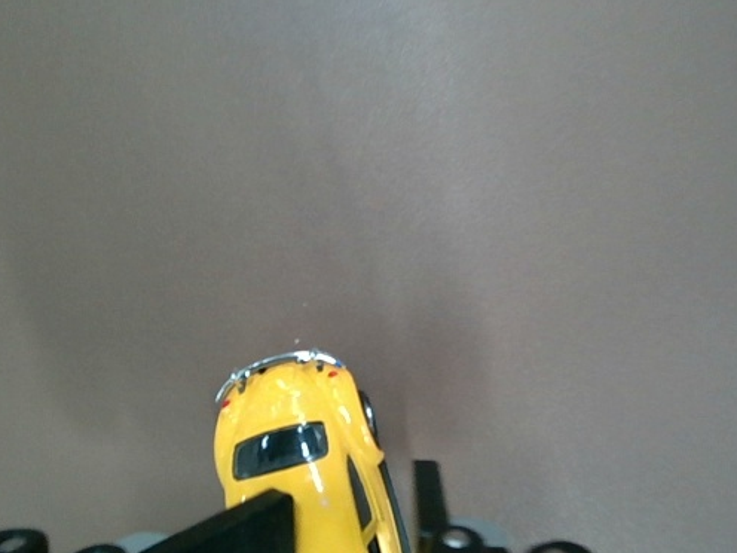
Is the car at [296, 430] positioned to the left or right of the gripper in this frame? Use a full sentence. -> With respect to the fingers, the car at [296, 430] is located on the left.
